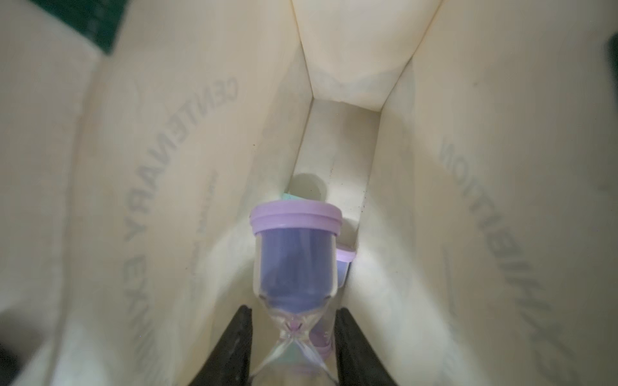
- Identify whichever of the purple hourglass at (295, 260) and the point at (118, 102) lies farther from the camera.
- My answer is the purple hourglass at (295, 260).
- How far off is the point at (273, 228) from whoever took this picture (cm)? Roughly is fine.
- Depth: 9 centimetres.
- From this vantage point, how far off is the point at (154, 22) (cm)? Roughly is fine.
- Around 6 centimetres.
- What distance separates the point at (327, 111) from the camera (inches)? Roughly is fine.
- Its depth is about 10 inches.
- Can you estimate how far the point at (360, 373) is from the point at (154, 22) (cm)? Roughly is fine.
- Just about 12 centimetres.
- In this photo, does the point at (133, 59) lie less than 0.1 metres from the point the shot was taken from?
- Yes
